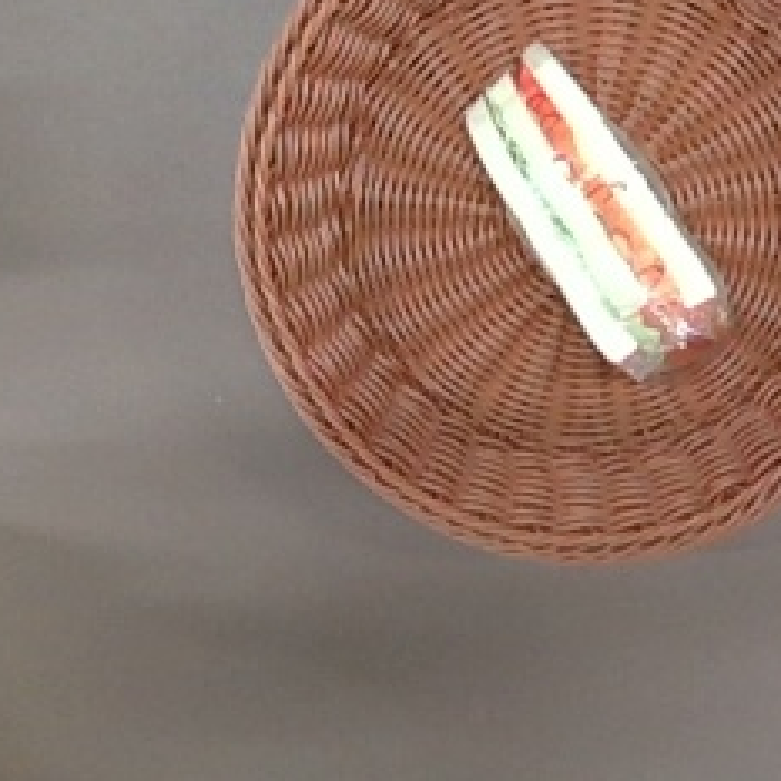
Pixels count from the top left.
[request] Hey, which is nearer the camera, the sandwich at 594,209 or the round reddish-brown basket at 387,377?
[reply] the sandwich
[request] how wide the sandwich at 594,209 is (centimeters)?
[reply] 5.2 centimeters
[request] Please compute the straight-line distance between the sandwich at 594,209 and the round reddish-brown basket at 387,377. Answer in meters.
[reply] 0.145 meters
